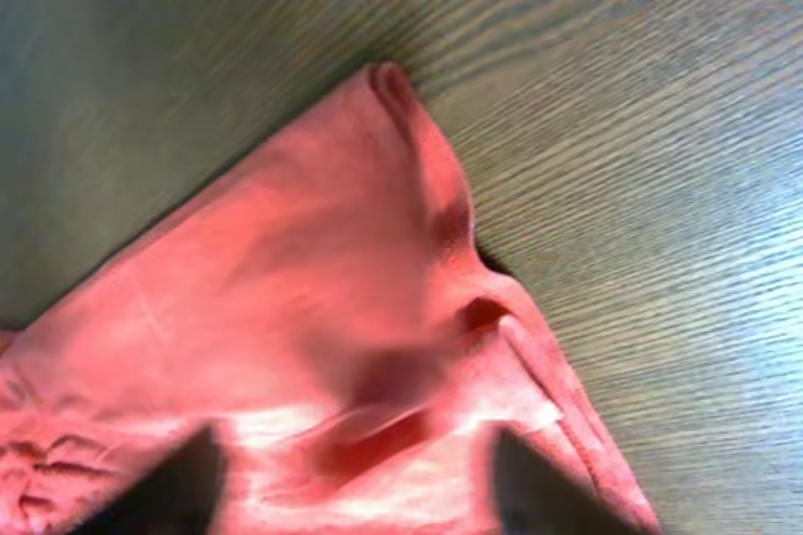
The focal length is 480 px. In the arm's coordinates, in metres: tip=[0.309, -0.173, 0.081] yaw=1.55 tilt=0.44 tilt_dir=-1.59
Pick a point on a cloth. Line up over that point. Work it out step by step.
Cloth: pixel (304, 321)
Going straight down, the gripper lands at: (461, 273)
Gap right in the picture ≈ -0.068 m
Gap up in the picture ≈ -0.039 m
Picture right, in the arm's axes = (cos(yaw), sin(yaw)) = (cos(1.55), sin(1.55)) = (0.021, 1.000)
Picture up, in the arm's axes = (-sin(yaw), cos(yaw)) = (-1.000, 0.021)
Move = gap right × picture right + gap up × picture up = -0.068 × (0.021, 1.000) + (-0.039) × (-1.000, 0.021) = (0.038, -0.069) m
New position = tip + move = (0.309, -0.173) + (0.038, -0.069) = (0.347, -0.242) m
Distance to move = √(0.038² + (-0.069)²) = 0.079 m
Lined up before the move (within 0.02 m)? 0.079 ≥ 0.02, so no
